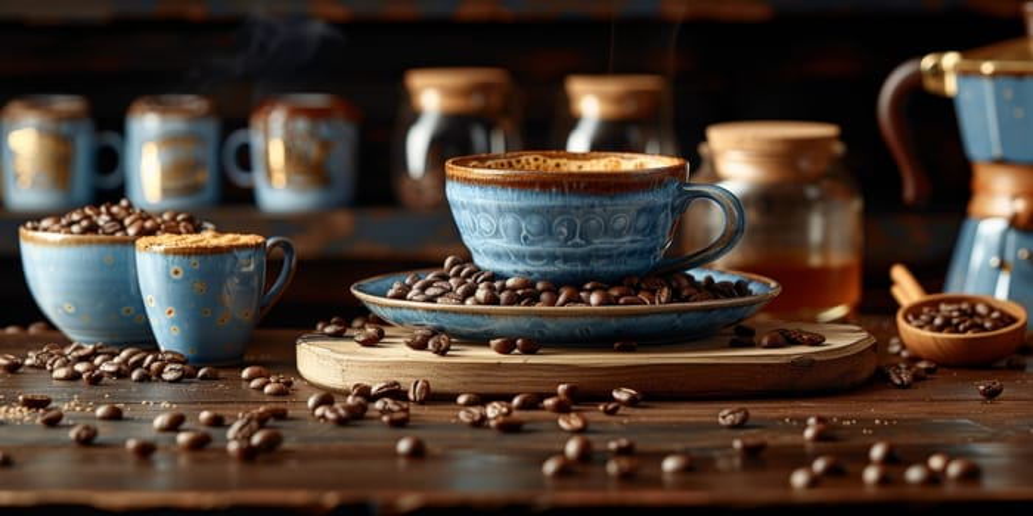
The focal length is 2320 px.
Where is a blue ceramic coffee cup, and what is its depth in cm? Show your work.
Position in the image: (579, 213)
Opposite edges: (449, 204), (741, 221)
Apparent size = √((741 − 449)² + (221 − 204)²) = 292 px
True size ≈ 12.6 cm
Depth = focal length × true size / apparent size = 2320 × 12.6 / 292 = 100.1 cm
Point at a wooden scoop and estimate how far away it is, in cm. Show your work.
Position in the image: (954, 341)
Opposite edges: (890, 291), (1017, 348)
Apparent size = √((1017 − 890)² + (348 − 291)²) = 139 px
True size ≈ 6.3 cm
Depth = focal length × true size / apparent size = 2320 × 6.3 / 139 = 105.2 cm
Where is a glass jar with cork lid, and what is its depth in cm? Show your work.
Position in the image: (787, 213)
Opposite edges: (741, 123), (841, 319)
Apparent size = √((841 − 741)² + (319 − 123)²) = 220 px
True size ≈ 11.6 cm
Depth = focal length × true size / apparent size = 2320 × 11.6 / 220 = 122.3 cm
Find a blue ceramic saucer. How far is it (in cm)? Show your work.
Position in the image: (573, 316)
Opposite edges: (372, 313), (779, 292)
Apparent size = √((779 − 372)² + (313 − 292)²) = 408 px
True size ≈ 17.3 cm
Depth = focal length × true size / apparent size = 2320 × 17.3 / 408 = 98.4 cm
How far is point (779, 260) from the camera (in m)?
1.225
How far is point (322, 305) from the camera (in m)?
1.791
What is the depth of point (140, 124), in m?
1.665
